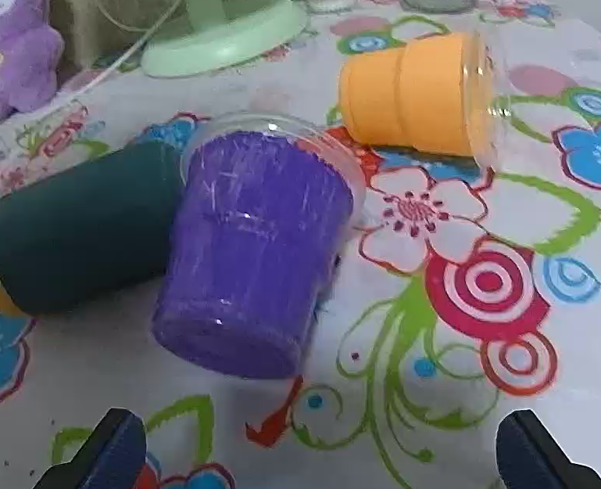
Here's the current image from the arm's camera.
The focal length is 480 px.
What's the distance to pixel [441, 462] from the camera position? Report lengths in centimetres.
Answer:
14.2 cm
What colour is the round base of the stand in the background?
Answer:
The round base is light green.
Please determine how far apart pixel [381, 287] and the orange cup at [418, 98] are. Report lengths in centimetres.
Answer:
9.4 cm
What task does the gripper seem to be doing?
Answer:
It seems to be reaching to pick up a cup.
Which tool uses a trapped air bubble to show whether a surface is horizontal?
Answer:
a spirit level
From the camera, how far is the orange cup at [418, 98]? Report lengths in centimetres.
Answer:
22.0 cm
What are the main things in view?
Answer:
three cups, a plush toy, a round stand base, a floral cloth
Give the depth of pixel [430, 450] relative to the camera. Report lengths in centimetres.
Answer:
14.6 cm
